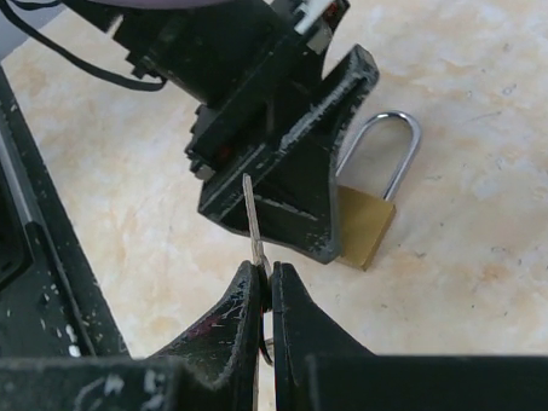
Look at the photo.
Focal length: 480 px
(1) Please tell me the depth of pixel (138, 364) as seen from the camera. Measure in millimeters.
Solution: around 35 mm
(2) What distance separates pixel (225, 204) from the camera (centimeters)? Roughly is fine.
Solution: around 21 cm
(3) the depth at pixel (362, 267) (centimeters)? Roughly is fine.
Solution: around 28 cm
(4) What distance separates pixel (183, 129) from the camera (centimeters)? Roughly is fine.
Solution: around 41 cm
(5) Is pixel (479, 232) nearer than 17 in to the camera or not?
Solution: yep
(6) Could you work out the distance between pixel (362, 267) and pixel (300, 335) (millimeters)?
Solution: around 199 mm
